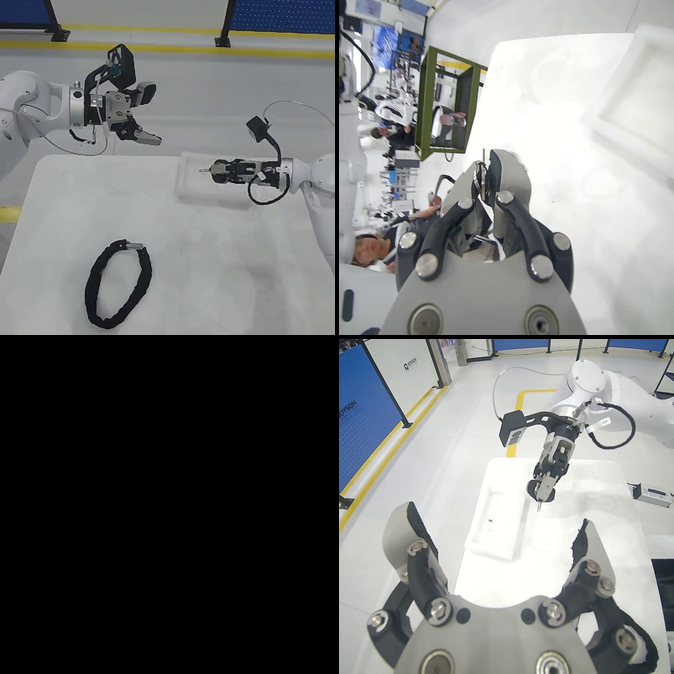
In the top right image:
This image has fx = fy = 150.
the spot at <447, 53> to the key at <483, 178> depth separation - 29.5 inches
camera range gap the spot at <544, 21> over the spot at <544, 299> - 41.9 inches
the spot at <517, 25> depth estimate - 53.2 inches
